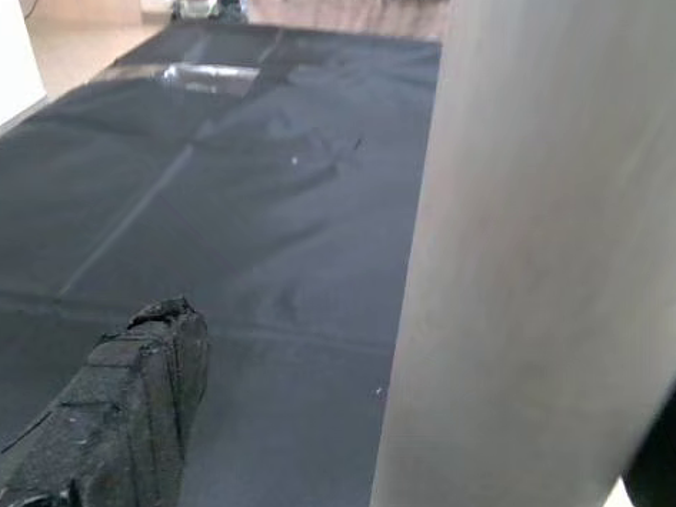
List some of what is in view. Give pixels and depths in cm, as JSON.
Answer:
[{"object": "leg", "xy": [559, 207], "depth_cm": 5.6}]

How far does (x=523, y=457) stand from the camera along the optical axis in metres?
0.070

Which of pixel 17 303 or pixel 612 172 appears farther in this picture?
pixel 17 303

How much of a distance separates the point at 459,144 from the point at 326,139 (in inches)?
20.32

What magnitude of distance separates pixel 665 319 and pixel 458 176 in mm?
27

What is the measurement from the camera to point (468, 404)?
70mm

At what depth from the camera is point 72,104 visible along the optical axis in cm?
61.9

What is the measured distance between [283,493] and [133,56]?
67.7 centimetres

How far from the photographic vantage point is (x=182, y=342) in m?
0.090

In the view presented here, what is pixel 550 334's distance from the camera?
2.41 inches

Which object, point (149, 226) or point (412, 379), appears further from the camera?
point (149, 226)

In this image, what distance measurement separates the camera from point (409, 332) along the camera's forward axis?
7.7 centimetres

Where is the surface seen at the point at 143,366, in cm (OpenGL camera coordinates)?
(-2.6, -1.5, -7.7)

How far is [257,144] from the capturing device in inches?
21.85

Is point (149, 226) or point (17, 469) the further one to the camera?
point (149, 226)

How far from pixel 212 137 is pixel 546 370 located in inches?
21.05

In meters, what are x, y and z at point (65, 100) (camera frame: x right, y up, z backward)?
(-0.295, 0.165, -0.627)

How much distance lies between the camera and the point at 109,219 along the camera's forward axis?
0.448 meters
